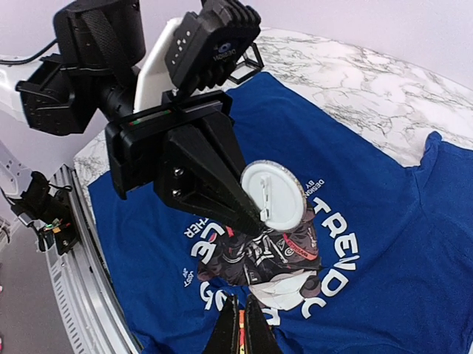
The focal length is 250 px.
Q: If the royal blue T-shirt at column 393, row 224 stays put, must the gripper move to the right to align with it?
Options: Yes | No
A: Yes
Q: Please indicate whether the gripper jaws are to the right or left of the white disc in the image.
Options: right | left
A: left
Q: Would the gripper's fingertips pass the white disc on a forward move of 0.97 inches?
Options: No | Yes
A: No
Q: Does a forward move of 3.6 inches leave the gripper's fingertips short of the royal blue T-shirt at column 393, row 224?
Options: No | Yes
A: Yes
